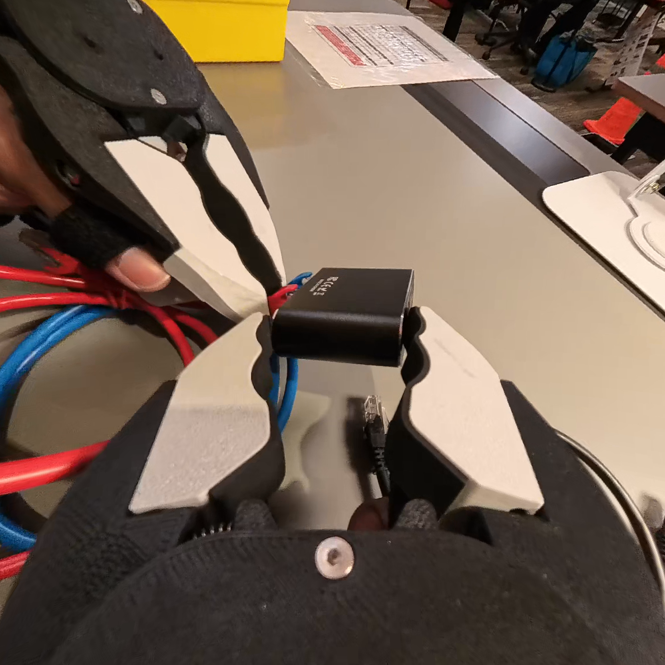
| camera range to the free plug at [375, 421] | 168 millimeters |
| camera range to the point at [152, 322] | 192 millimeters |
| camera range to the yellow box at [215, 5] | 320 millimeters |
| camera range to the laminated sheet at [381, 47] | 466 millimeters |
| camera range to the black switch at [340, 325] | 119 millimeters |
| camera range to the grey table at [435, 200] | 296 millimeters |
